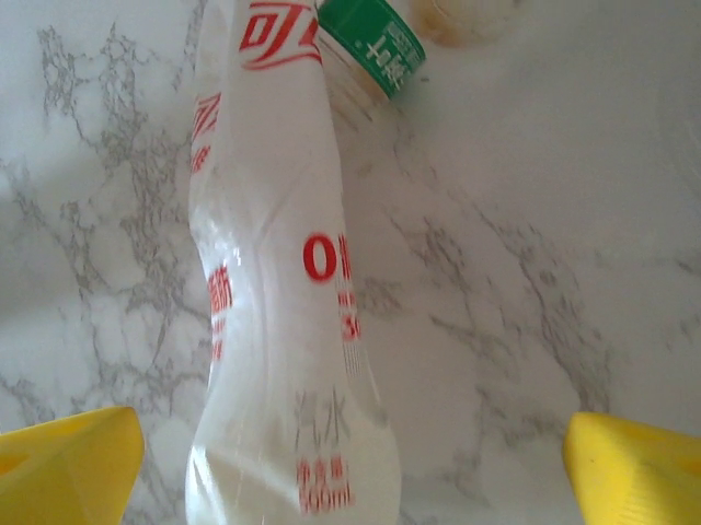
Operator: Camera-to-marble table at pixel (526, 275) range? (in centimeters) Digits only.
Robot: 14.6
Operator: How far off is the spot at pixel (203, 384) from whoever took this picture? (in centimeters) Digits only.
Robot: 17.4
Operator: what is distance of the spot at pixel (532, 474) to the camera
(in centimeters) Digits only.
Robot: 13.4
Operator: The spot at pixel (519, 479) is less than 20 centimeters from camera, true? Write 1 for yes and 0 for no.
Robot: 1
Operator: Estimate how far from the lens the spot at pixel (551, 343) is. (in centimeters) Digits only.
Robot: 14.0
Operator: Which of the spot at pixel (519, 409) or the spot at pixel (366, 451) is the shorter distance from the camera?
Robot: spot at pixel (366, 451)
